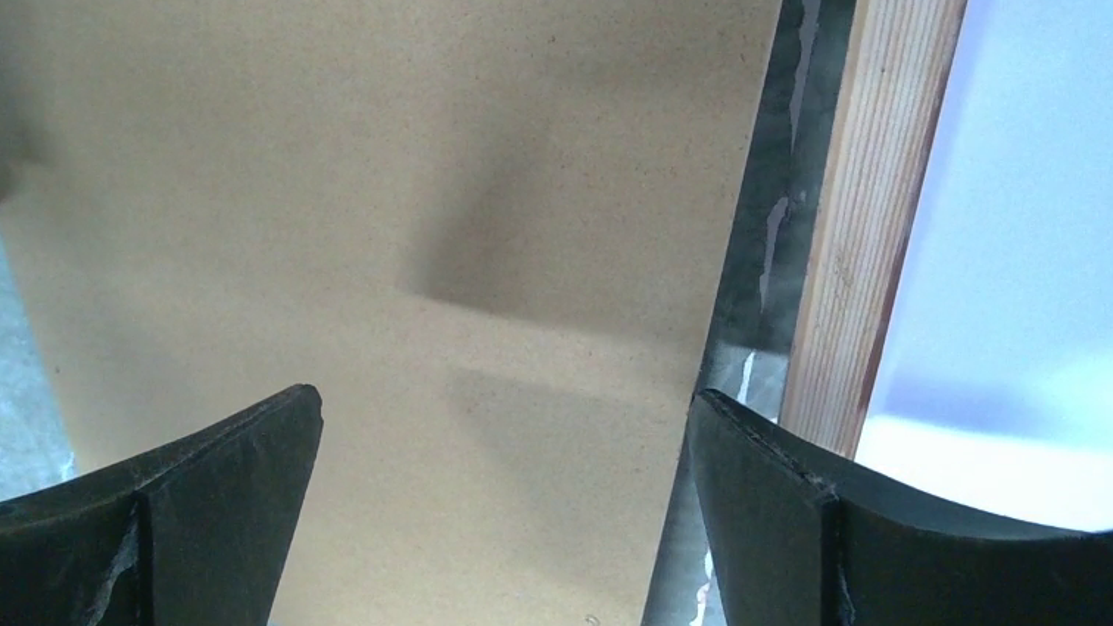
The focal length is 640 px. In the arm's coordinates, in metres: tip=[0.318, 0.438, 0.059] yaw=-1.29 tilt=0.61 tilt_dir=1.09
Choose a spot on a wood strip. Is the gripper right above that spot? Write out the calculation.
Wood strip: at (912, 2)
Where the gripper would land: (558, 342)
Offset right in the image ≈ 0.066 m
Offset up in the image ≈ 0.084 m
Image right, in the arm's axes = (cos(yaw), sin(yaw)) = (cos(-1.29), sin(-1.29)) = (0.277, -0.961)
Image up, in the arm's axes = (-sin(yaw), cos(yaw)) = (0.961, 0.277)
Move = offset right × image right + offset up × image up = 0.066 × (0.277, -0.961) + 0.084 × (0.961, 0.277) = (0.099, -0.040) m
New position = tip + move = (0.318, 0.438) + (0.099, -0.040) = (0.417, 0.398) m
Distance to move = √(0.099² + (-0.040)²) = 0.107 m
Lined up (within 0.02 m)? 0.107 ≥ 0.02, so no
